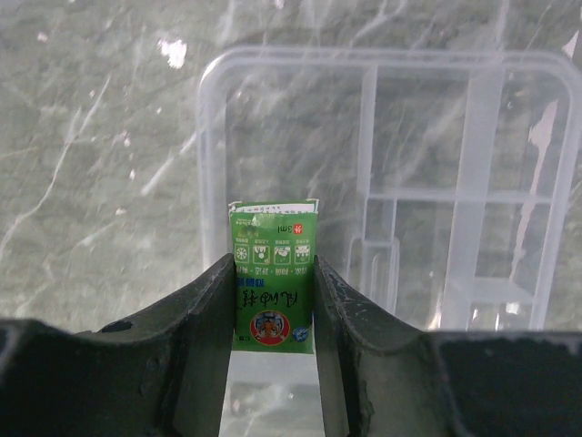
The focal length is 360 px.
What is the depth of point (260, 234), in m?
0.13
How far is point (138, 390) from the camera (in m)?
0.06
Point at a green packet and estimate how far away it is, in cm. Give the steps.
Position in the image: (274, 234)
Edge pixels: (273, 203), (273, 350)
Size in pixels = 350 - 203 = 147 px
True size: about 5.6 cm
Distance from the camera = focal length * true size / size in pixels = 360 * 5.6 / 147 = 13.7 cm
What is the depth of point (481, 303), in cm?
18.5
